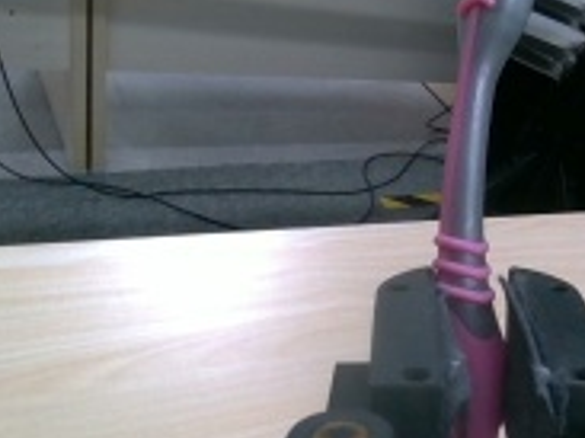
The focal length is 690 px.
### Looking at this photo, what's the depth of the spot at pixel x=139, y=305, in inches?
about 16.4 in

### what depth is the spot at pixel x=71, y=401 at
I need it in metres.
about 0.357 m

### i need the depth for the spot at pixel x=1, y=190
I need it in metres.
about 1.548 m

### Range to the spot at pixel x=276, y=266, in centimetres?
about 46.9 cm

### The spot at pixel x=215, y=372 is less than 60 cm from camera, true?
yes

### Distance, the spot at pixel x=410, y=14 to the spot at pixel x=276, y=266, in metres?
about 1.375 m

